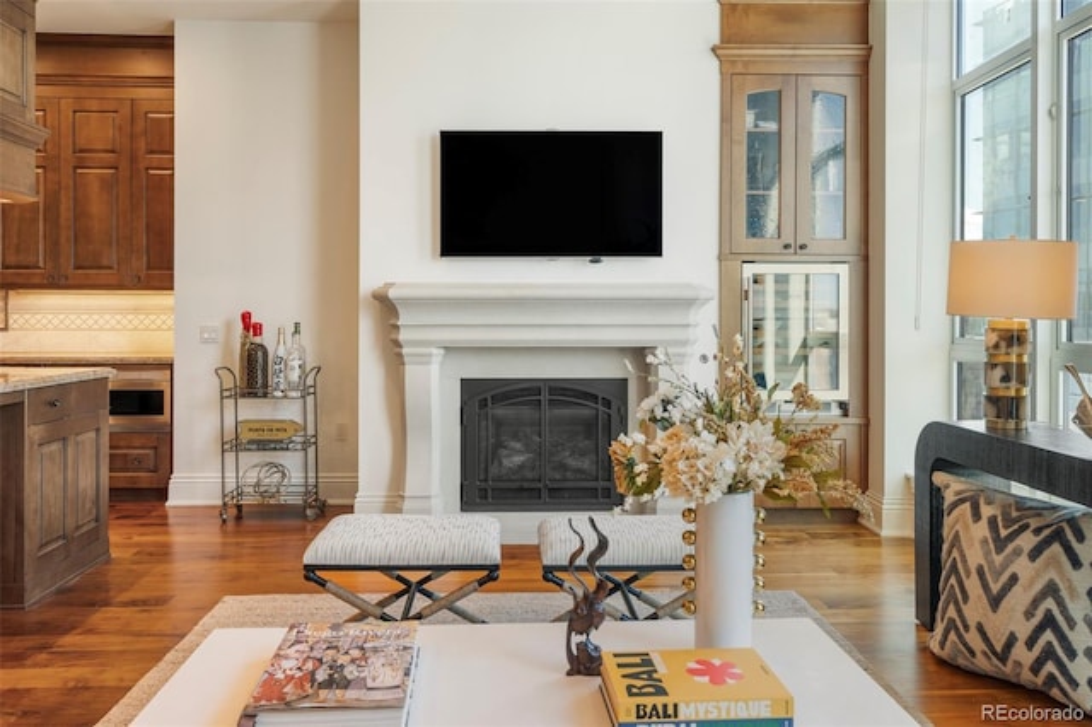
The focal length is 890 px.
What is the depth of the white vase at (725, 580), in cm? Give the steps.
Edges: (726, 494), (724, 648)
Real size: about 29.4 cm
Apparent size = sqrt((726 - 724)^2 + (648 - 494)^2) = 154 px
Distance from the camera = focal length * real size / apparent size = 890 * 29.4 / 154 = 169.9 cm
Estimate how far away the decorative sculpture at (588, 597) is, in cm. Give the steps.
Edges: (589, 516), (588, 676)
Real size: about 29.9 cm
Apparent size = sqrt((589 - 588)^2 + (676 - 516)^2) = 160 px
Distance from the camera = focal length * real size / apparent size = 890 * 29.9 / 160 = 166.3 cm
